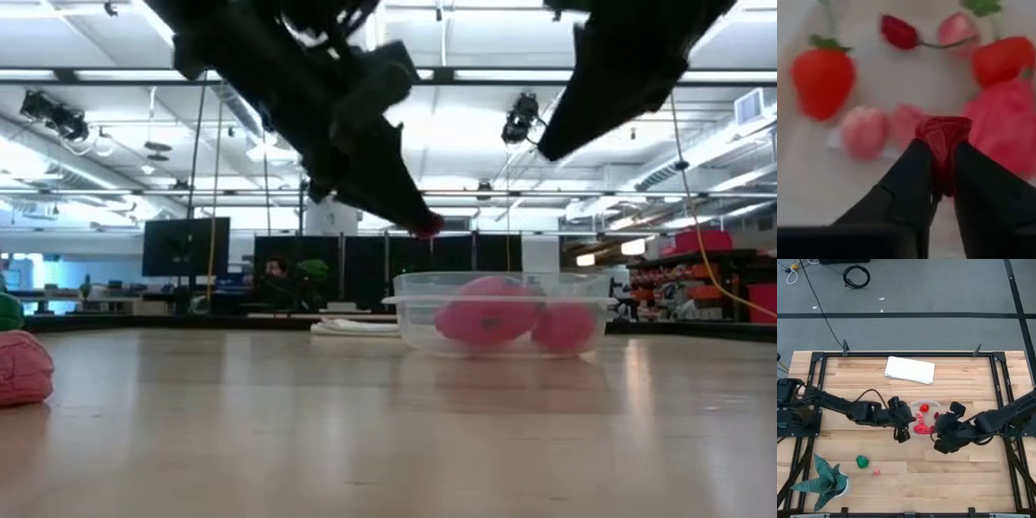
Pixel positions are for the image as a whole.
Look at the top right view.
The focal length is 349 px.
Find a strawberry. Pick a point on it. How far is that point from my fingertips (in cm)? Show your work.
Where the fingertips would meet: pixel (940, 159), depth ≈ 11.0 cm
Strawberry: pixel (822, 78), depth ≈ 19.7 cm
Forward = object depth - fingertip depth = 19.7 - 11.0 = 8.7 cm
Right of the fingertips ≈ -5.9 cm
Down from the fingertips ≈ -3.0 cm
Total distance = √(forward² + right² + down²) = √(8.7² + (-5.9)² + (-3.0)²) = 10.9 cm
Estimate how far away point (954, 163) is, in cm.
9.4
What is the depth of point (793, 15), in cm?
26.5
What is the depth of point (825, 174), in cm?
20.3
